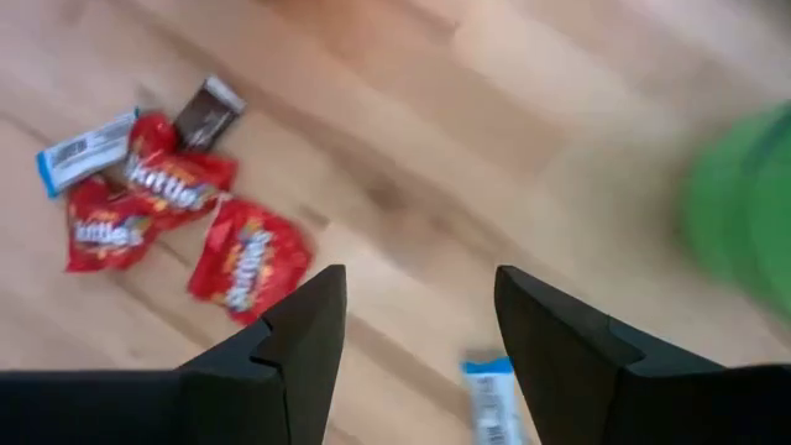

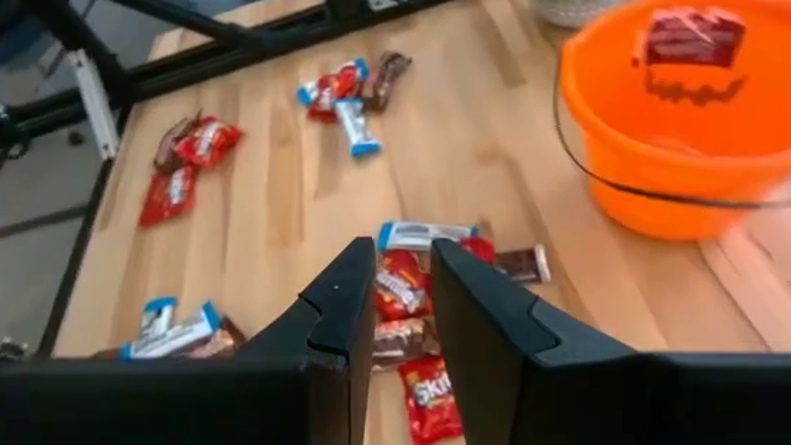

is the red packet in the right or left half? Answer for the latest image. Right
